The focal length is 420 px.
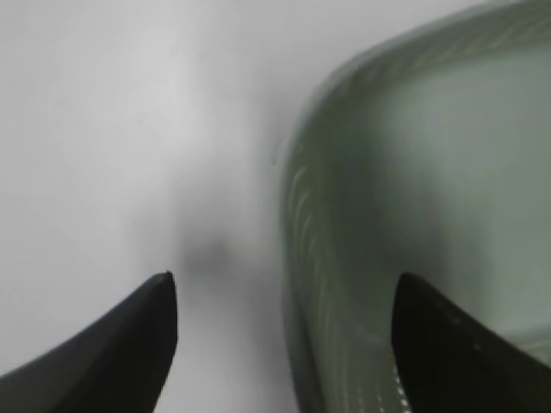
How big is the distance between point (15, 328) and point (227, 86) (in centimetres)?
15.2

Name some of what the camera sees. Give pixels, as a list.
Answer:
- blurred wall [345,249]

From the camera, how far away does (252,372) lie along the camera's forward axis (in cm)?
22.9

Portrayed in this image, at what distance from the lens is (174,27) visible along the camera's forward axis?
0.178 metres

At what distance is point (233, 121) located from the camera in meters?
0.190

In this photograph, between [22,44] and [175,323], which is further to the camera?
[22,44]

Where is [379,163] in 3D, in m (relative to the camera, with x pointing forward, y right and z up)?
(0.193, 0.047, 0.013)

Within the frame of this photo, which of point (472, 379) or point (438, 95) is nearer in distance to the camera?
point (472, 379)

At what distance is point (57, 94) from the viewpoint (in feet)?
0.588

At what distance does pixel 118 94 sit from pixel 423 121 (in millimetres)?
133

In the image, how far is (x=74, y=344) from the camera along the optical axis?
0.082 meters

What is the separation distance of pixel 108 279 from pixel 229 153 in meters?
0.084

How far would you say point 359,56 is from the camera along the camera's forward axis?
0.188 metres

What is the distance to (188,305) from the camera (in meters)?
0.212

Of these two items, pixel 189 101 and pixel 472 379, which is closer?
pixel 472 379

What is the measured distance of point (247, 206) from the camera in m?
0.201

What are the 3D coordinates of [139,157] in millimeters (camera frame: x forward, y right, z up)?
(189, -61, 15)

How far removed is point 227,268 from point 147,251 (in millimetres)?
39
